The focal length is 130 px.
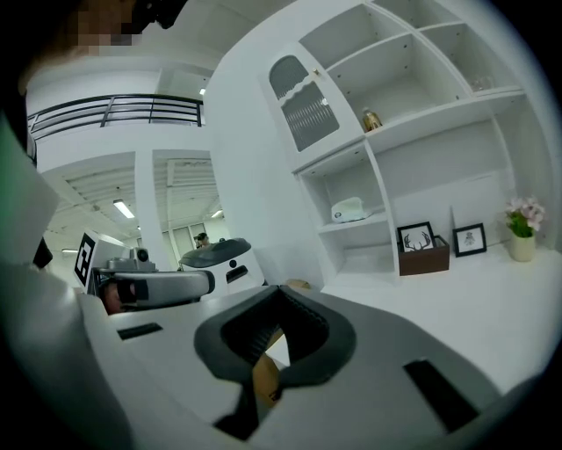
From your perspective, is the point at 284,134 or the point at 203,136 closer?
the point at 284,134

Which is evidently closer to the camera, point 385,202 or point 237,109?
point 385,202

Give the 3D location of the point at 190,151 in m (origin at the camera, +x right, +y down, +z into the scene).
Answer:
(-1.240, -0.972, 1.456)

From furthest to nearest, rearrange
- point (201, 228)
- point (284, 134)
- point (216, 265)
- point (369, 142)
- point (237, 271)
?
point (201, 228)
point (237, 271)
point (216, 265)
point (284, 134)
point (369, 142)

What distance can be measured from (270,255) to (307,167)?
0.84 metres

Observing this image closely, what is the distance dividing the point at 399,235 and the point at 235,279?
3.087ft

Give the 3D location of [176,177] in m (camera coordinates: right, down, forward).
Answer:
(-2.048, -0.888, 2.122)

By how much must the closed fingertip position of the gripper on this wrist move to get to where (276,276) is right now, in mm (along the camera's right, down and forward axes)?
(-45, 423, 1039)

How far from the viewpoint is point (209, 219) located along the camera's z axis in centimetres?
434.5

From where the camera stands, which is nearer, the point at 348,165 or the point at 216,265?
the point at 348,165

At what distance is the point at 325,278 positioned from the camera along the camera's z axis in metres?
0.53

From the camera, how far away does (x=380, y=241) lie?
0.55 m

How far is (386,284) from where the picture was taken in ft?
1.24

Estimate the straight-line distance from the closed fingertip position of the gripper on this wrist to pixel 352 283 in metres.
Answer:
0.50

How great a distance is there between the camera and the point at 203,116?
1780 millimetres

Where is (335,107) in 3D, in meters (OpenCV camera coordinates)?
(0.178, -0.383, 0.338)

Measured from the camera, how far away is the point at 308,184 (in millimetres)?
532

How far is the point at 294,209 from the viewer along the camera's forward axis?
869 mm

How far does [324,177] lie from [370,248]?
0.43 metres

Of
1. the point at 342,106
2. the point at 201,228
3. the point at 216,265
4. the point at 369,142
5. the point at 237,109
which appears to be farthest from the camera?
the point at 201,228

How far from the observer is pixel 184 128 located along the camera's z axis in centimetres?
137.1

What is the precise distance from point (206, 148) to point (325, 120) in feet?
6.09

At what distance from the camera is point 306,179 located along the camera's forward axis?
529mm

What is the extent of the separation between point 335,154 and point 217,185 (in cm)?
163.4

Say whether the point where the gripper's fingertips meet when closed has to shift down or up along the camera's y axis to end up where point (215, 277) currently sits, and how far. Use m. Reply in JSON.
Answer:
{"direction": "down", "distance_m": 0.276}

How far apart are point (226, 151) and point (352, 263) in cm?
158.7

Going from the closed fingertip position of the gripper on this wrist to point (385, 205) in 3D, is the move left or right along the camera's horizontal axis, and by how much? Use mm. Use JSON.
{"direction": "right", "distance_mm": 316}
